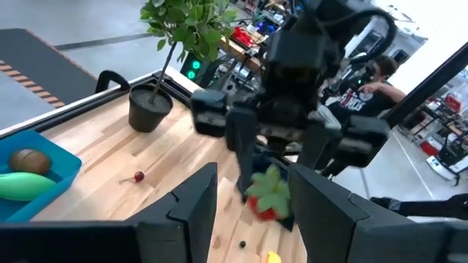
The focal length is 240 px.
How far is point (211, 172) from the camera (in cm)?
9.2
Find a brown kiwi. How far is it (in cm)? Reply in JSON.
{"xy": [27, 158], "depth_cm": 42.8}
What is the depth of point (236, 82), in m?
2.761
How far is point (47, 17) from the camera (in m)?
2.318
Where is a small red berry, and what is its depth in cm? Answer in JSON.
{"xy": [139, 176], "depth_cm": 55.5}
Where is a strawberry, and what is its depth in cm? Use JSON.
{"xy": [267, 199], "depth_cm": 16.9}
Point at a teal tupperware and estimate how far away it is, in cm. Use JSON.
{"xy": [67, 164], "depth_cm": 46.4}
